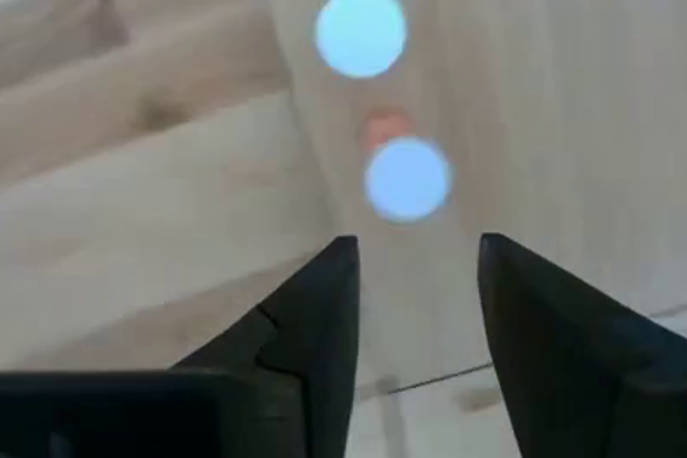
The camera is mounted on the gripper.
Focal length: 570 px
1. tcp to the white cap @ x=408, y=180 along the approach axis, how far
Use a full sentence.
Along the tool axis, the white cap @ x=408, y=180 sits beyond the tool tip by 0.06 m.
